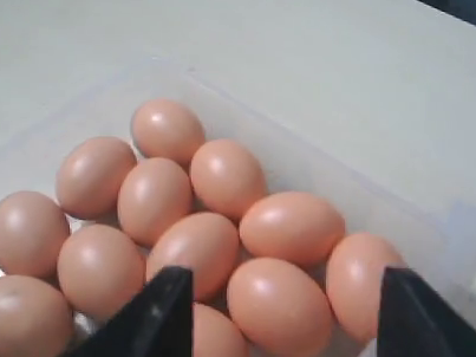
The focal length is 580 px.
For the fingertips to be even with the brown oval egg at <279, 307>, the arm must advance 0.134 m.
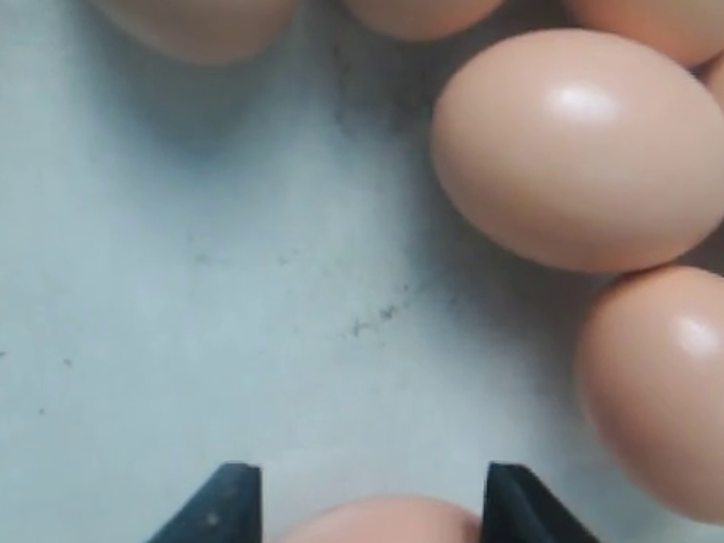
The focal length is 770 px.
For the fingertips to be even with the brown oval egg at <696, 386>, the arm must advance 0.020 m.
